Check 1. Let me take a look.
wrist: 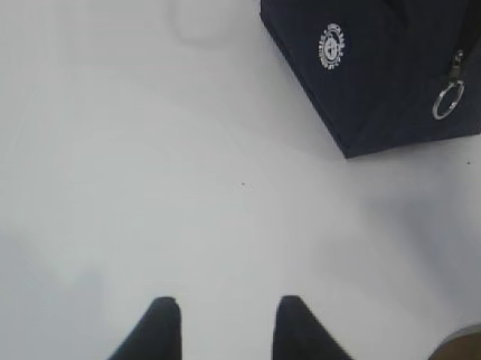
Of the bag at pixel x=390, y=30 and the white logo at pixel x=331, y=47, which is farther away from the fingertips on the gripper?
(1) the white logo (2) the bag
1
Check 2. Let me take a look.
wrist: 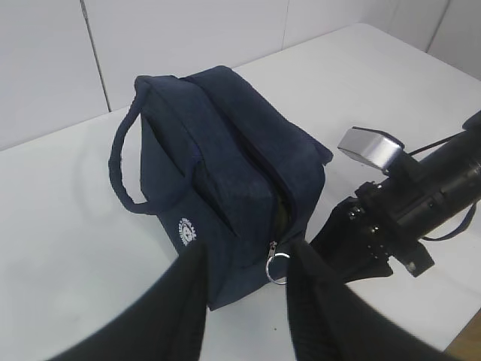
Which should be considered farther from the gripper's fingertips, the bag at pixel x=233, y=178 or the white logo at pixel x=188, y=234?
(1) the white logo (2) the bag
1
